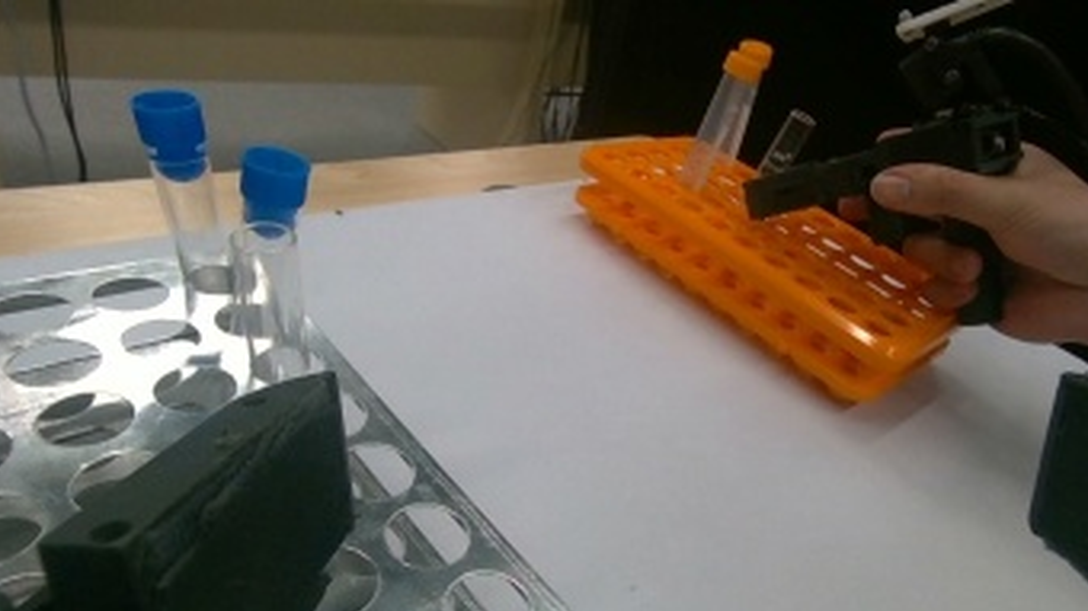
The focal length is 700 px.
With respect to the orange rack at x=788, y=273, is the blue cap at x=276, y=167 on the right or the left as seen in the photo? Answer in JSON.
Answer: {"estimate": "left"}
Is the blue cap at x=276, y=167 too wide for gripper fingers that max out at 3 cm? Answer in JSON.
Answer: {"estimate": false}
